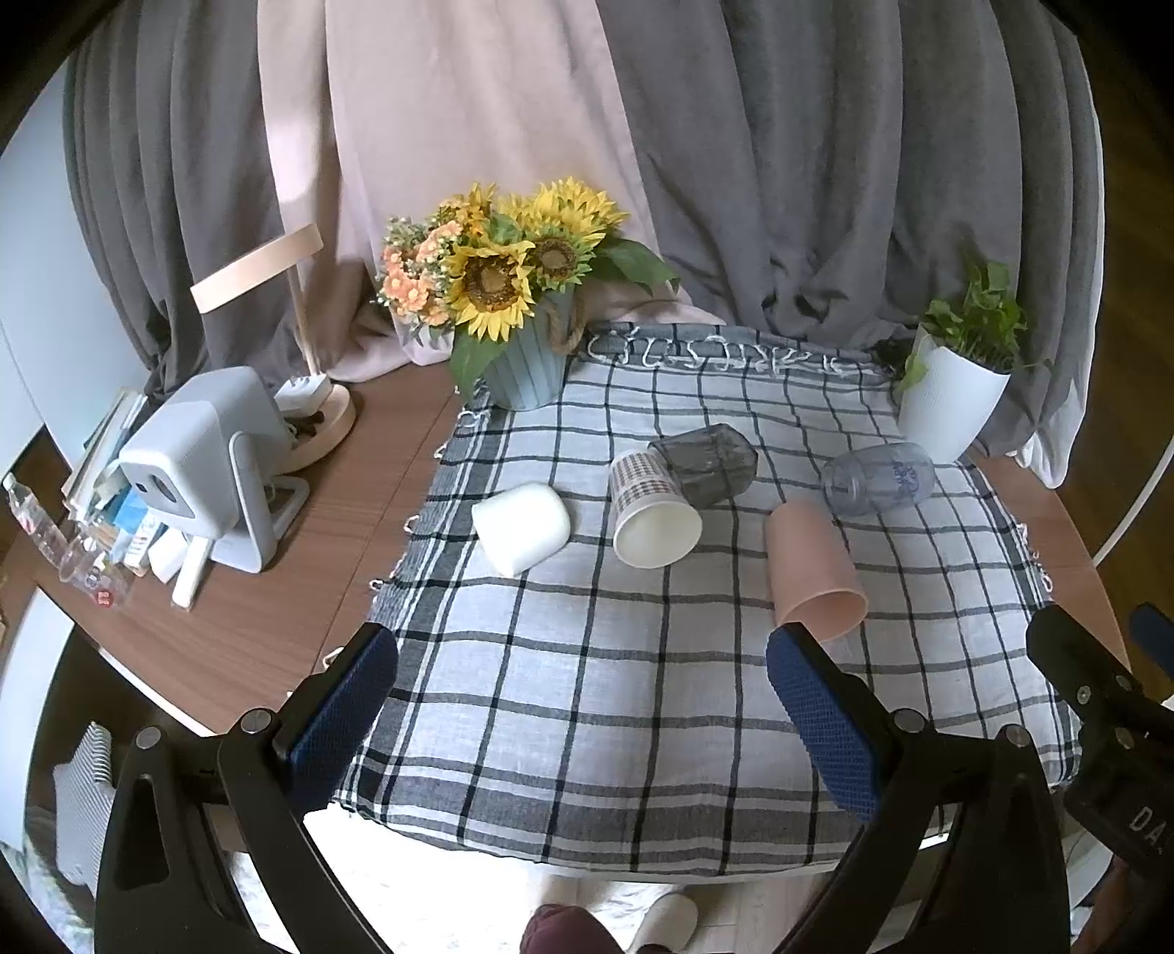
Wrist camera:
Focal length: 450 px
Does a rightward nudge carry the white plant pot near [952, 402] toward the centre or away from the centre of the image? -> away from the centre
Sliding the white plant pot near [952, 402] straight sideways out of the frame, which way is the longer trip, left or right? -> left
